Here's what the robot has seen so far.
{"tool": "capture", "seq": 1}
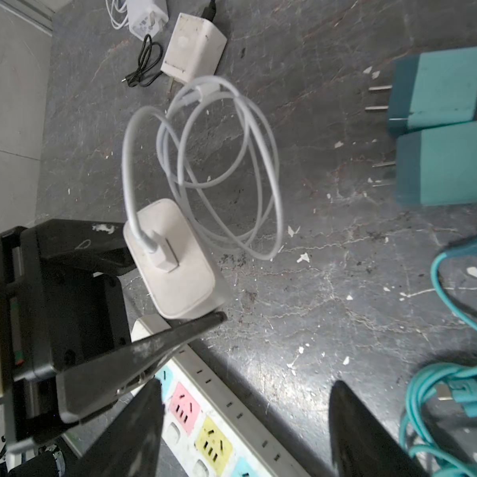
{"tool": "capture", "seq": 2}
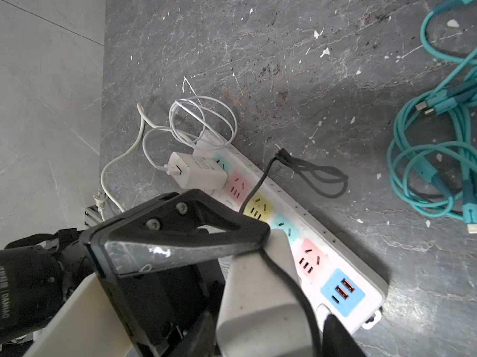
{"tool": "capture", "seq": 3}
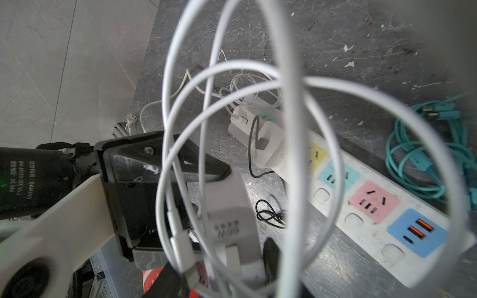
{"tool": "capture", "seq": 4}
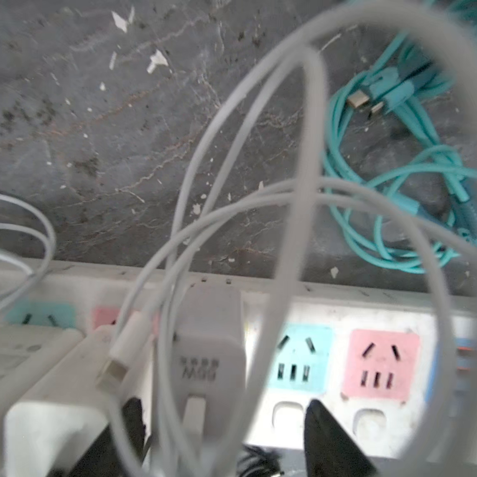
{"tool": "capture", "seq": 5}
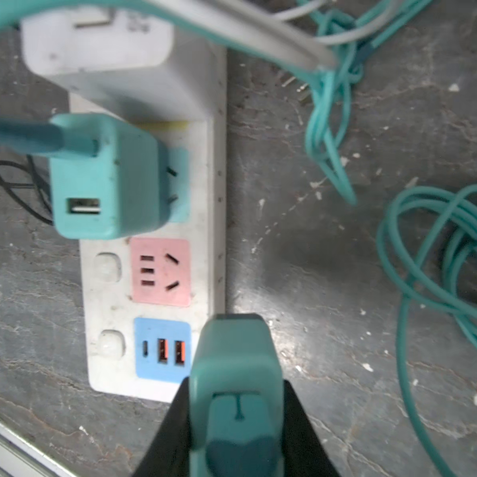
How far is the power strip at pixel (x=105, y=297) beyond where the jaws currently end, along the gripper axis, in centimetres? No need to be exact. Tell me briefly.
Still 6 centimeters.
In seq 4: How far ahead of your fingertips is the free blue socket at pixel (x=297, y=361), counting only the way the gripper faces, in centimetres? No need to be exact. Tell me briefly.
About 4 centimeters.
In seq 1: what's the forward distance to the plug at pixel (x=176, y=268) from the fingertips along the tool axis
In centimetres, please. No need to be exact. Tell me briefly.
3 centimeters.
